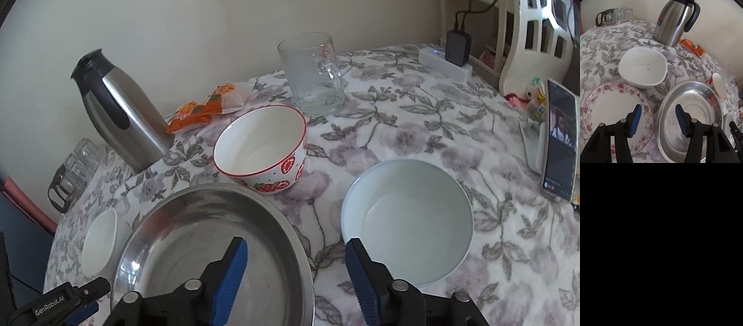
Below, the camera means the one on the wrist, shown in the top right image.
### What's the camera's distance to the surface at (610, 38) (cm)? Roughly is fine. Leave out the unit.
25

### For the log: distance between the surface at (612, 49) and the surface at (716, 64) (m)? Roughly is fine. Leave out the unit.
0.59

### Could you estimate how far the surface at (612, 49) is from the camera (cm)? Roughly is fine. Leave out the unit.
22

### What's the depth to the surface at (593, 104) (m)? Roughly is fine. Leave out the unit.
0.13

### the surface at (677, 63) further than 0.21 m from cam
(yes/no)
Yes.

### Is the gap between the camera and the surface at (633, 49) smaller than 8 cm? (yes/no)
No.

